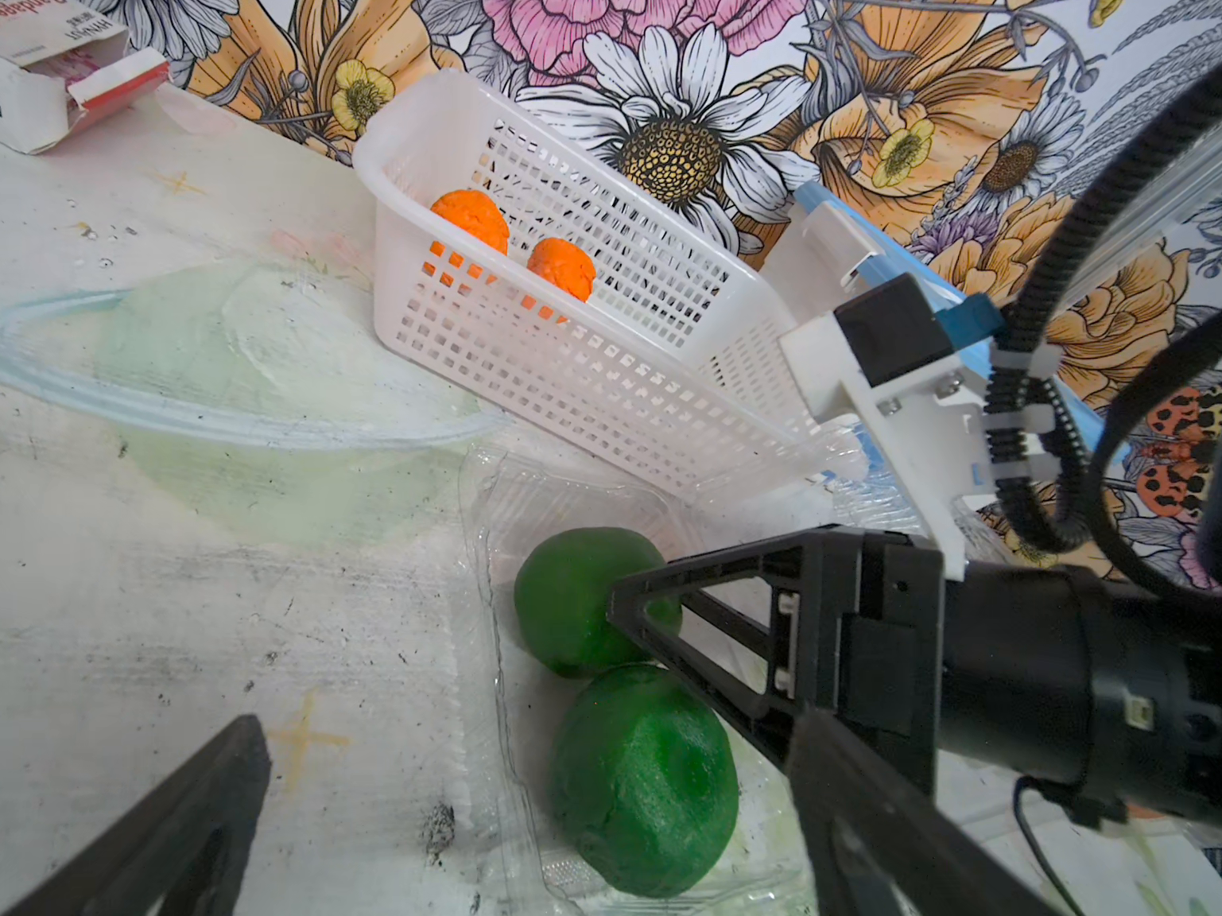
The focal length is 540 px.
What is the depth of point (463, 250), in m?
0.256
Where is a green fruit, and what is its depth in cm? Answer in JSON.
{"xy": [645, 782], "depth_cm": 19.0}
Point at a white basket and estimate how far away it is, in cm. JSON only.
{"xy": [657, 382], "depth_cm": 29.9}
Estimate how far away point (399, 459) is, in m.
0.287
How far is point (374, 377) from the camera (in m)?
0.316
